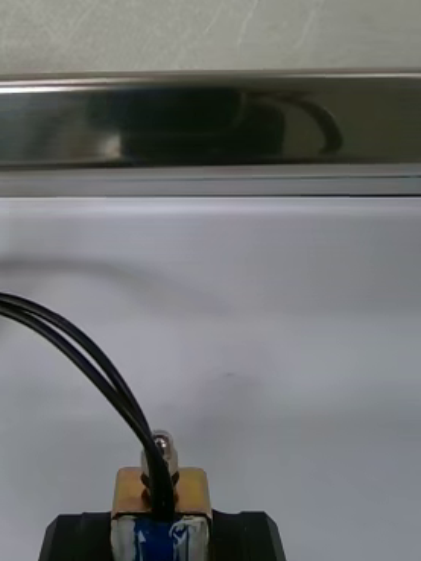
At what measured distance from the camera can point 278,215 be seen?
4.44 inches

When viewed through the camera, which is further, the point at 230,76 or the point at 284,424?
the point at 284,424

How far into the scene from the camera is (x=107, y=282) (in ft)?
0.375

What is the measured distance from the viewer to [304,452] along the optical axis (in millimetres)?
133

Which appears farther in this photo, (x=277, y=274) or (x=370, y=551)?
(x=370, y=551)

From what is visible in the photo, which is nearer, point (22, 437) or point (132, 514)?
point (132, 514)

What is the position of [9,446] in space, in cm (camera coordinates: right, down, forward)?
(-4.3, 3.5, 12.6)

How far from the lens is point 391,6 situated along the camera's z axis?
0.103 meters

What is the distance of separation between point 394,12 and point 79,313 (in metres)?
0.079

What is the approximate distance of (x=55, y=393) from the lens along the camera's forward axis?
12.2 centimetres

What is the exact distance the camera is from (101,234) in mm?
111

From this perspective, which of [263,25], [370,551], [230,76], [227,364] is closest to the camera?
[230,76]

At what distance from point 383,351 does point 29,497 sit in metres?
0.082

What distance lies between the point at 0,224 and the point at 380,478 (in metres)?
0.098

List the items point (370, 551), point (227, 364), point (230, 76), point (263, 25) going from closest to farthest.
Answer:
point (230, 76)
point (263, 25)
point (227, 364)
point (370, 551)

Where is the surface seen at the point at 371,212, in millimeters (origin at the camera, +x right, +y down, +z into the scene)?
(30, -13, 114)

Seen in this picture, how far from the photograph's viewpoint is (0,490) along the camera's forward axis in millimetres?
130

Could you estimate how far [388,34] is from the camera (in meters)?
0.104

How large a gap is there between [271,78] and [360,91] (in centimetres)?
1.2

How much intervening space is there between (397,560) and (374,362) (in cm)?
5.4

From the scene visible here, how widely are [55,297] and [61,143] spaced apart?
0.044m

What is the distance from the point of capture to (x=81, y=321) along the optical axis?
117 mm

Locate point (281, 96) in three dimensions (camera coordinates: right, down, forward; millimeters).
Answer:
(9, -24, 78)
